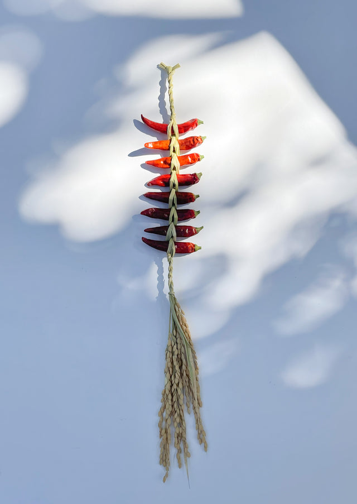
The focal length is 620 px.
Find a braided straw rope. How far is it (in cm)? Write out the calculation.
Position in the image: (178, 334)
Edge pixels: (171, 66), (188, 475)
Size in the image = √((188 − 171)² + (475 − 66)²) = 409 px
Actual size ≈ 38.1 cm
Depth = focal length × actual size ÷ size in the image = 620 × 38.1 ÷ 409 = 57.8 cm
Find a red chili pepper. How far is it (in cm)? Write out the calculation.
Position in the image: (181, 143)
Edge pixels: (145, 146), (202, 141)
Size in the image = √((202 − 145)² + (146 − 141)²) = 57 px
Actual size ≈ 5.6 cm
Depth = focal length × actual size ÷ size in the image = 620 × 5.6 ÷ 57 = 60.9 cm
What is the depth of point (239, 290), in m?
0.608
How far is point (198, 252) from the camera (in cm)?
60.6
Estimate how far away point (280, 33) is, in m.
0.621
